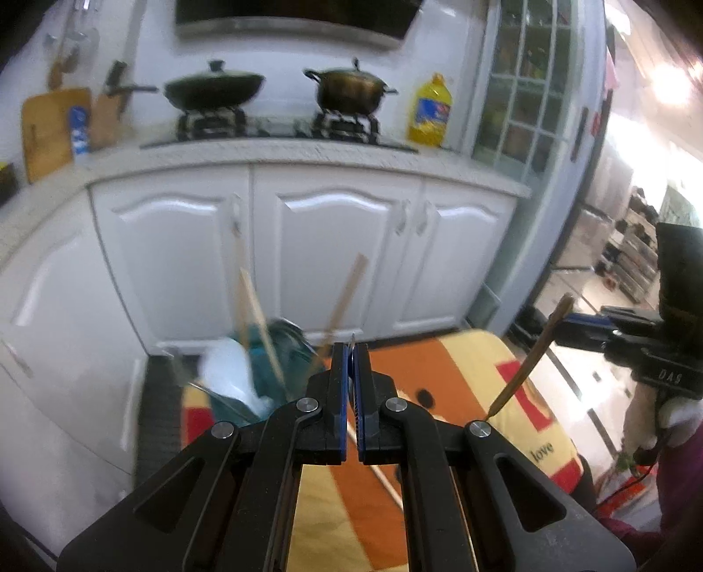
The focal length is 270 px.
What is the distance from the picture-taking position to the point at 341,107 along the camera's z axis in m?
0.710

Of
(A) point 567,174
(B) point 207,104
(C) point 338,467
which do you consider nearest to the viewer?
(C) point 338,467

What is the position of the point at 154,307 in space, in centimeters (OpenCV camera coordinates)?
(-60.1, 6.0, 68.8)

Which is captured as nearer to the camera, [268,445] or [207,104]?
[268,445]

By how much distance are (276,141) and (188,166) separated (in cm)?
20.8

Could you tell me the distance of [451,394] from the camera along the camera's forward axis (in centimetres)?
38.8

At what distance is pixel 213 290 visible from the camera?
0.717 meters

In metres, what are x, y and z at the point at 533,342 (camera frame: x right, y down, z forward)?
(0.755, 0.217, 0.898)

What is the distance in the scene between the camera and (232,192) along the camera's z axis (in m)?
0.563

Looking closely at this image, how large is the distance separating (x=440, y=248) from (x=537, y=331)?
617 millimetres

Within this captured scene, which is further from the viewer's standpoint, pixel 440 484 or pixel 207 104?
pixel 207 104

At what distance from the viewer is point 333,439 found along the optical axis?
0.071 meters

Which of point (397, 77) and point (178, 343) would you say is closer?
point (178, 343)

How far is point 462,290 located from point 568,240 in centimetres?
53.1

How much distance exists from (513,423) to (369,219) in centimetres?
59.4

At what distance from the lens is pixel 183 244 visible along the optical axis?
23.72 inches

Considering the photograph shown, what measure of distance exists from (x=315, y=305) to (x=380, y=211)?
0.359 meters

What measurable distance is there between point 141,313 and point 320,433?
895mm

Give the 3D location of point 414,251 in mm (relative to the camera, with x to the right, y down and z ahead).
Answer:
(211, -117, 834)

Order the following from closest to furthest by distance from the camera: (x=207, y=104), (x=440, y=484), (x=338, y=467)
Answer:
(x=440, y=484) < (x=338, y=467) < (x=207, y=104)

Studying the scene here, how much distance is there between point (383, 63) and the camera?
858 millimetres

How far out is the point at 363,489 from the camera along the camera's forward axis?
0.260 m

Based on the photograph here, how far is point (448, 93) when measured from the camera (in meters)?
0.886
